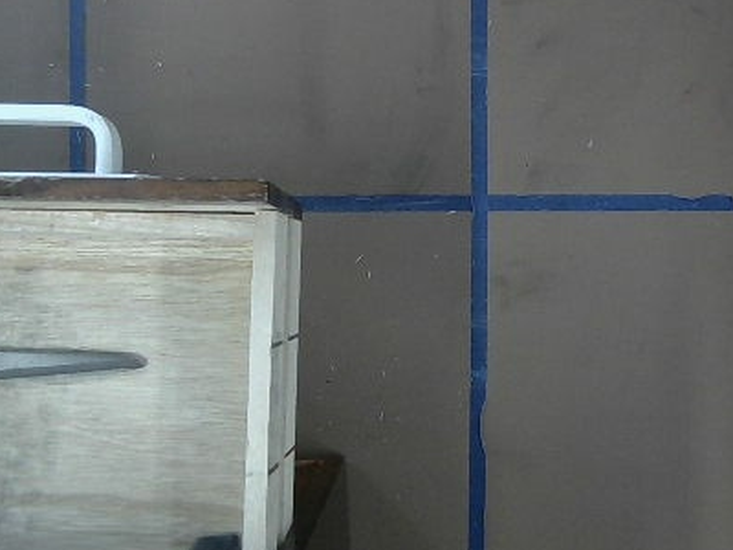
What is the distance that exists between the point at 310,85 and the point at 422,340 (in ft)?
0.551

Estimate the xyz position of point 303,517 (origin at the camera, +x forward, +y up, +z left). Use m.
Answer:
(0.427, -0.119, 0.031)

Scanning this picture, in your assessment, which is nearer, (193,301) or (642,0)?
(193,301)

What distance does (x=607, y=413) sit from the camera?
0.509 metres

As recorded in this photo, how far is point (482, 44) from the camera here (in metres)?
0.501

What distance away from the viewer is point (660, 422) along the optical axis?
1.662ft

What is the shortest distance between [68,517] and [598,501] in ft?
0.977

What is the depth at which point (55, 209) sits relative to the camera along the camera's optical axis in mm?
368

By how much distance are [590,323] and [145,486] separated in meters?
0.266

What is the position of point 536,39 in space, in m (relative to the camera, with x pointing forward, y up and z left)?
(0.497, 0.141, -0.101)

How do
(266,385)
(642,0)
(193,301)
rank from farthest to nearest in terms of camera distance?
1. (642,0)
2. (193,301)
3. (266,385)

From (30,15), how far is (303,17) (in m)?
0.166

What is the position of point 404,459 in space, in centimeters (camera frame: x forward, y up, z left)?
(52.3, -11.2, -2.3)

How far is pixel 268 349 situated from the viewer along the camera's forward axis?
0.354 meters

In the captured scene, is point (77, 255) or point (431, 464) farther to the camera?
point (431, 464)

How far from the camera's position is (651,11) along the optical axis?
49.0 cm

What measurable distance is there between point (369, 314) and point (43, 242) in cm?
19.4

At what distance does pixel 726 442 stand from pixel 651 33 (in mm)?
250

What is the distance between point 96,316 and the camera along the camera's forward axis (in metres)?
0.411

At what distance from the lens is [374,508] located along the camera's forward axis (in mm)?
527

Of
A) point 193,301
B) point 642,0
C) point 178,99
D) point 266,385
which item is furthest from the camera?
point 178,99

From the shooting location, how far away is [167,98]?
0.522m

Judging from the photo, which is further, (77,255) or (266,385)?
(77,255)
